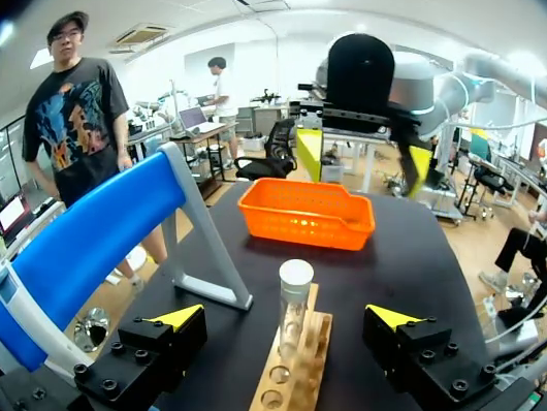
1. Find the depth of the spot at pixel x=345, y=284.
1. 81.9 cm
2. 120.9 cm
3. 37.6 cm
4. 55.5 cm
3.
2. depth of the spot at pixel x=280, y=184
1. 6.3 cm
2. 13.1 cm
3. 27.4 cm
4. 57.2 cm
4.
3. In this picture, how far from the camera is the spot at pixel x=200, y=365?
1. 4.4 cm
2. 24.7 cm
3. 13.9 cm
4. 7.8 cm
2.
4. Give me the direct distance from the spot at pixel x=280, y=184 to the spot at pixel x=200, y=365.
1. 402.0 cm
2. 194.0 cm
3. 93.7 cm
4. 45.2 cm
4.
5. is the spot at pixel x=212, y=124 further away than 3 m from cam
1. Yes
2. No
2.
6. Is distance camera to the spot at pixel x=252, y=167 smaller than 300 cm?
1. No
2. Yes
2.
